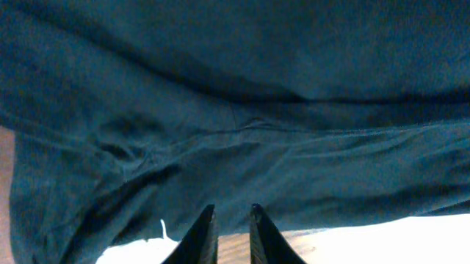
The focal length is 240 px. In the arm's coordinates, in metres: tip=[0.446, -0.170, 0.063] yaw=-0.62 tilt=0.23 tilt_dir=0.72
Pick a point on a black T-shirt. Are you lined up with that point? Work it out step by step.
Black T-shirt: at (186, 105)
Where the gripper would land: (229, 162)
Offset right in the image ~ -0.025 m
Offset up in the image ~ 0.038 m
Image right, in the arm's axes = (cos(yaw), sin(yaw)) = (cos(-0.62), sin(-0.62)) = (0.814, -0.581)
Image up, in the arm's axes = (-sin(yaw), cos(yaw)) = (0.581, 0.814)
Move = offset right * image right + offset up * image up = -0.025 * (0.814, -0.581) + 0.038 * (0.581, 0.814) = (0.002, 0.045) m
New position = tip + move = (0.446, -0.170) + (0.002, 0.045) = (0.448, -0.125) m
Length of the move = sqrt(0.002**2 + 0.045**2) = 0.045 m
Lined up (within 0.02 m)? 0.045 >= 0.02, so no
